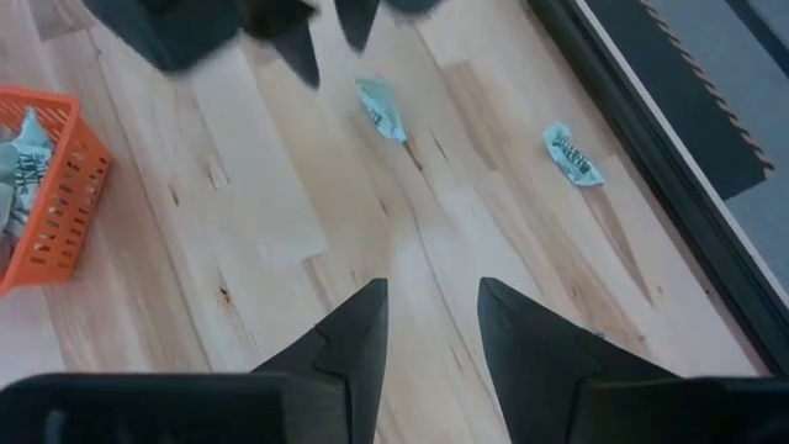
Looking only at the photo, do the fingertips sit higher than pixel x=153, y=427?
yes

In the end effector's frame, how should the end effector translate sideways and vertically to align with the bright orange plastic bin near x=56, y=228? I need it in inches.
left: 8.1 / down: 1.0

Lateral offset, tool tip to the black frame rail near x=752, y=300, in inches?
right: 8.8

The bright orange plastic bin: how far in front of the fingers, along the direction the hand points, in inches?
4.5

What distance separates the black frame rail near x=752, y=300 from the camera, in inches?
10.2

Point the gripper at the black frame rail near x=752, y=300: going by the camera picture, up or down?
down

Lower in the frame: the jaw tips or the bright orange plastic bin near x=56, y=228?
the jaw tips

